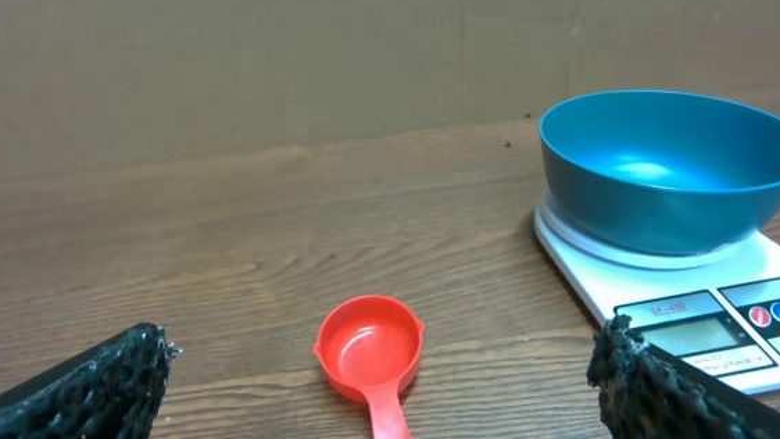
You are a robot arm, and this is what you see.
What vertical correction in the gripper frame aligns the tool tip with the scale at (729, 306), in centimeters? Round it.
12 centimeters down
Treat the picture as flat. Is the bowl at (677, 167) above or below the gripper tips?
Above
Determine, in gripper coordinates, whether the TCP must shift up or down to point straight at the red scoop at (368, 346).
Down
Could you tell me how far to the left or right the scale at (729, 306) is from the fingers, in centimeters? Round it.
22 centimeters right
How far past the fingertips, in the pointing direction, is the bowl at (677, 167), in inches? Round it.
11 inches
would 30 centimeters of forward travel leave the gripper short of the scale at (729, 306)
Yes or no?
No
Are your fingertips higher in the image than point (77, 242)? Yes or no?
No
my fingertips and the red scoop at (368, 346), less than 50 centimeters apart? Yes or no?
Yes
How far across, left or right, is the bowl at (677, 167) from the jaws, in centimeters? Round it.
24 centimeters right
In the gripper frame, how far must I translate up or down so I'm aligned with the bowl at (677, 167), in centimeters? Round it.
8 centimeters down
